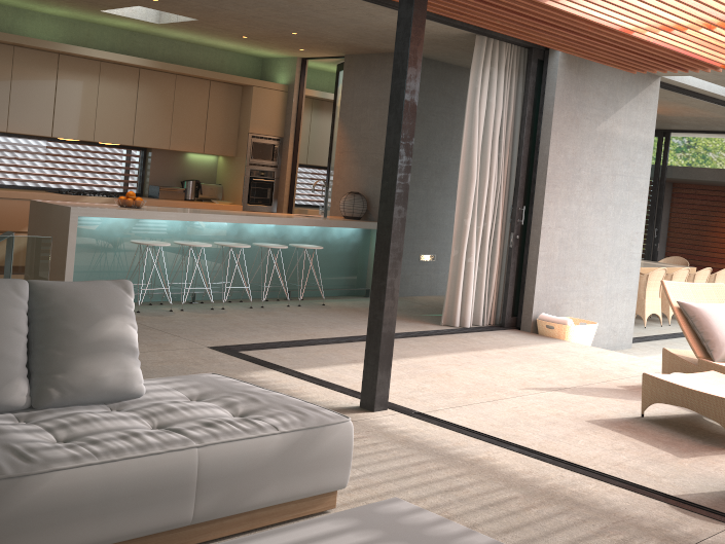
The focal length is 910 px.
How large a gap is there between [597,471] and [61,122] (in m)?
7.58

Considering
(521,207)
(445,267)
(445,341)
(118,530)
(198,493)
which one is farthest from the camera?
(445,267)

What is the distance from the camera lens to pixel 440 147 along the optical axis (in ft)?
37.5

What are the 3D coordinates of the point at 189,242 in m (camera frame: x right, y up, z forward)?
(-1.69, 0.29, 8.85)

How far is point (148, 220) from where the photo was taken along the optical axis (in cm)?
873

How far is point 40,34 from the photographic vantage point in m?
10.2

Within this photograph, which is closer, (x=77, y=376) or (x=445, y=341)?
(x=77, y=376)

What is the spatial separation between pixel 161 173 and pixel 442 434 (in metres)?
7.46

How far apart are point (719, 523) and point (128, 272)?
5981 mm

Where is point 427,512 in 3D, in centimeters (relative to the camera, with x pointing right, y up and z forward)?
(22, -83, 324)

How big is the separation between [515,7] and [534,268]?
343 cm

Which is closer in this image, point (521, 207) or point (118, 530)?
point (118, 530)

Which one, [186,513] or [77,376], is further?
[77,376]

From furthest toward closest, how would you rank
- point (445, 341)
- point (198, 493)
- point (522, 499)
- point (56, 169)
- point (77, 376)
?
point (56, 169) → point (445, 341) → point (522, 499) → point (77, 376) → point (198, 493)

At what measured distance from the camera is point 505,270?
381 inches

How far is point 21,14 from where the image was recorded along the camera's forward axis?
10.0 m

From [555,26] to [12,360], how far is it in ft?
17.7

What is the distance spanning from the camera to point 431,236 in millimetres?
11528

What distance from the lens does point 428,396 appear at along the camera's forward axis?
20.3 ft

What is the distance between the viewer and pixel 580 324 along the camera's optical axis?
1020 centimetres

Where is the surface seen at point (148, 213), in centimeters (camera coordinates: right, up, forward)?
(-202, 55, 853)

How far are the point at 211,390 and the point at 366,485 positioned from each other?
2.74 ft

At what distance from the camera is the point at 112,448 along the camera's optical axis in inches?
121
